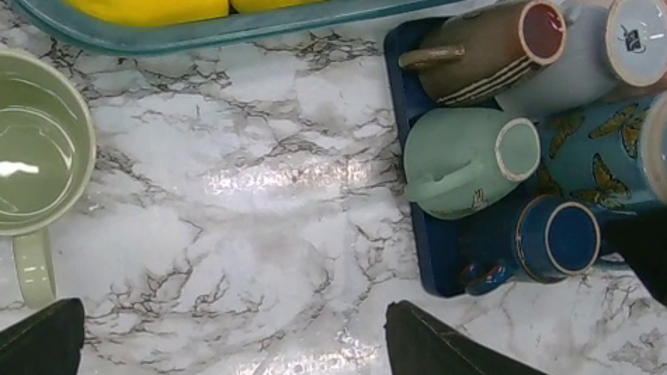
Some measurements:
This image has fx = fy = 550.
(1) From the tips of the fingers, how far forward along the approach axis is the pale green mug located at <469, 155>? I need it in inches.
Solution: Around 7.8 in to go.
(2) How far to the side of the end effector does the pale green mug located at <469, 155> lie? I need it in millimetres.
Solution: Maybe 149 mm to the right.
